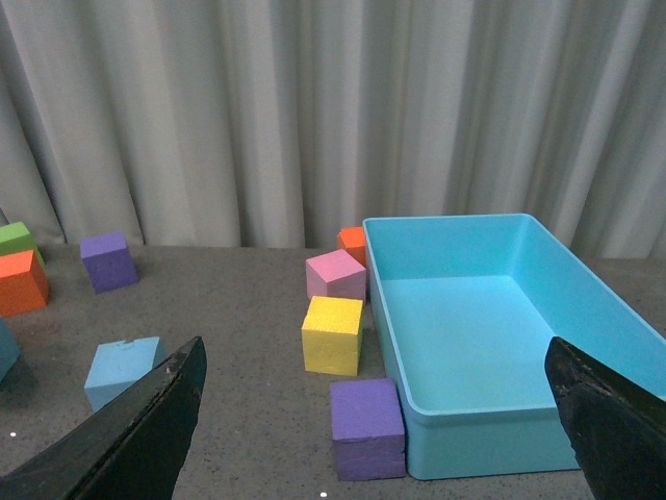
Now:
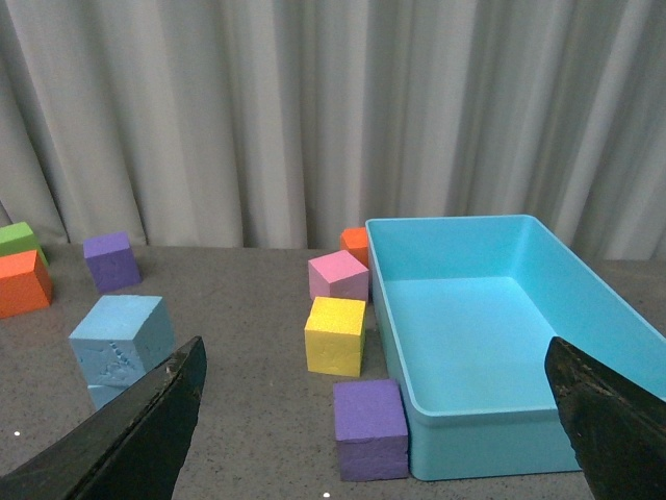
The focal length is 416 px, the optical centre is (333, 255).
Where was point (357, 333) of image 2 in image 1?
[354, 333]
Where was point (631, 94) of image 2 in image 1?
[628, 93]
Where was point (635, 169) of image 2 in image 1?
[632, 168]
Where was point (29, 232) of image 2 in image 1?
[26, 232]
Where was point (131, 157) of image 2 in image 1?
[128, 157]
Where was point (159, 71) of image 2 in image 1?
[156, 70]
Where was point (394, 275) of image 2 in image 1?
[392, 274]
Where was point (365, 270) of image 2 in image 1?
[363, 269]
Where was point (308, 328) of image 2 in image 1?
[305, 328]
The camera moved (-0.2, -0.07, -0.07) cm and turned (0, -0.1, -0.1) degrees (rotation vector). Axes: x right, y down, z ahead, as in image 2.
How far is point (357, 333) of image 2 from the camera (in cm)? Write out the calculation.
In image 1: (354, 333)
Lens distortion: small
With the camera's turn undone = (354, 333) rotated by (0, 0.1, 0.1) degrees = (355, 333)
Parallax in x = 355 - 357 = -2 px, too small to triangulate
Depth: about 42.2 cm
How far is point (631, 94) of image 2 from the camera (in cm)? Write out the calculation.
In image 1: (628, 93)
Lens distortion: small
With the camera's turn undone = (628, 93) rotated by (0, 0.1, 0.1) degrees = (629, 93)
Parallax in x = 629 - 631 = -2 px, too small to triangulate
Depth: about 59.9 cm
